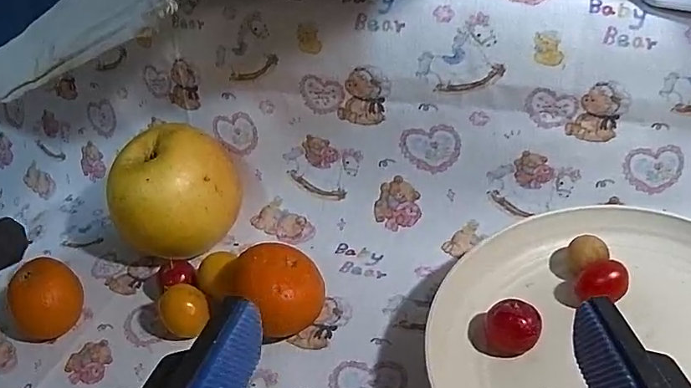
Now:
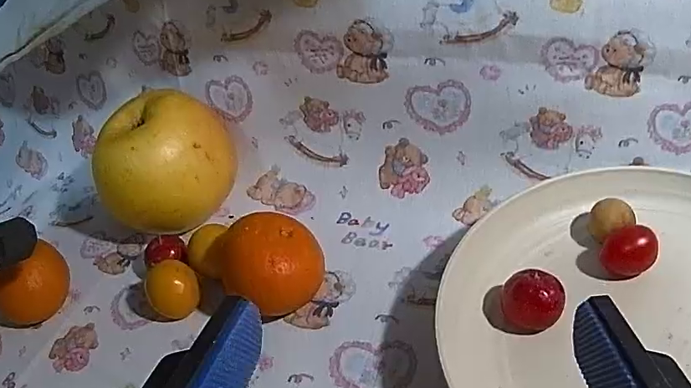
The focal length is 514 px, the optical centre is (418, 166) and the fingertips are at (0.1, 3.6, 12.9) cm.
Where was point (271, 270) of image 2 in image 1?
[278, 296]
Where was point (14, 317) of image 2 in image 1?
[30, 331]
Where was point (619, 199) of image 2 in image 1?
[594, 235]
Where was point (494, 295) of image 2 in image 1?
[478, 322]
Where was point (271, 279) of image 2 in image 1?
[277, 304]
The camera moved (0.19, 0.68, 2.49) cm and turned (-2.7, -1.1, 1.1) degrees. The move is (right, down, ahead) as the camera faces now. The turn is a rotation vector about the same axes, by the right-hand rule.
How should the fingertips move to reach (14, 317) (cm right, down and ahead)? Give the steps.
In image 1: (30, 331)
Lens distortion: too large to triangulate
Depth ≈ 20.3 cm
Right of the camera ≈ -21.6 cm
Down from the camera ≈ 8.1 cm
Offset = (right, down, depth) - fingertips = (-21.6, 8.1, 20.3) - (0.1, 3.6, 12.9) = (-21.7, 4.5, 7.4) cm
Between the fingers? no
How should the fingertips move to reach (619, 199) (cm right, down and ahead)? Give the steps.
In image 1: (594, 235)
Lens distortion: too large to triangulate
Depth ≈ 24.0 cm
Right of the camera ≈ 9.9 cm
Down from the camera ≈ 1.6 cm
Offset = (right, down, depth) - fingertips = (9.9, 1.6, 24.0) - (0.1, 3.6, 12.9) = (9.8, -2.0, 11.1) cm
Between the fingers? no
